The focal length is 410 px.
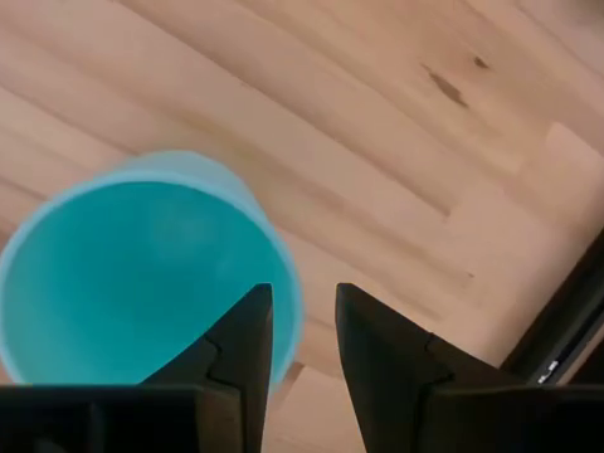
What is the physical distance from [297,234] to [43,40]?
147mm

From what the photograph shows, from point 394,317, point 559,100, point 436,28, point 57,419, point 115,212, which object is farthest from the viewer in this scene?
point 559,100

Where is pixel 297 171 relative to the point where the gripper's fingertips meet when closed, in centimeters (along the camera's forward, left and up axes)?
(10.0, 0.5, 4.7)

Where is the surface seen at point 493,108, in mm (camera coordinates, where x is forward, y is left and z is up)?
(229, -104, 64)

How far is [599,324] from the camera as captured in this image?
0.265 metres

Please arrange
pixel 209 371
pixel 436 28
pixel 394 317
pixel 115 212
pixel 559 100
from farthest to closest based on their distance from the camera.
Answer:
pixel 559 100, pixel 436 28, pixel 115 212, pixel 394 317, pixel 209 371

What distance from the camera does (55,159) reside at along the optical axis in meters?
0.180

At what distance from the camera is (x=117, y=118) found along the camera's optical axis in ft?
0.596

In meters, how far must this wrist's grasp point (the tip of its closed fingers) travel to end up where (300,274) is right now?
0.116

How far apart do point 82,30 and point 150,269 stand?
0.111 m

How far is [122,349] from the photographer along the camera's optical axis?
158 mm

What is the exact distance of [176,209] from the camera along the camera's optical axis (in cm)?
19.5

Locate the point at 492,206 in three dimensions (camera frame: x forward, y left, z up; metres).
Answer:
(0.245, -0.110, 0.011)

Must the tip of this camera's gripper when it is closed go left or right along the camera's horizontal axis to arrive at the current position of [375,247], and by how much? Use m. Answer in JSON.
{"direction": "right", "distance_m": 0.039}

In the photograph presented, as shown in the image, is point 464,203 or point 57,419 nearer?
point 57,419

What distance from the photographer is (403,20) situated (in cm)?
20.4

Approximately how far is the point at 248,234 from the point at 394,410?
0.142 metres

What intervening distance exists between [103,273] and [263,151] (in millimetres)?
94

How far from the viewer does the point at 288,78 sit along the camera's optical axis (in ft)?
0.645

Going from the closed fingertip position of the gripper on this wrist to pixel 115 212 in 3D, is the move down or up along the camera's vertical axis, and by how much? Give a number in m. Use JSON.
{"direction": "up", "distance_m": 0.026}

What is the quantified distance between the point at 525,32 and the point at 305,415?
25.0 cm

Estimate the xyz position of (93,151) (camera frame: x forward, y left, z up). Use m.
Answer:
(0.183, 0.097, 0.035)

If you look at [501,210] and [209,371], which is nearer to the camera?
[209,371]

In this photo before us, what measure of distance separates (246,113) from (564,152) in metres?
0.187

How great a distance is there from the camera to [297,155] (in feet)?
0.681

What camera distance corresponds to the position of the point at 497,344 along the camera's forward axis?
27.4cm

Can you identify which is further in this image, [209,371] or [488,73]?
[488,73]
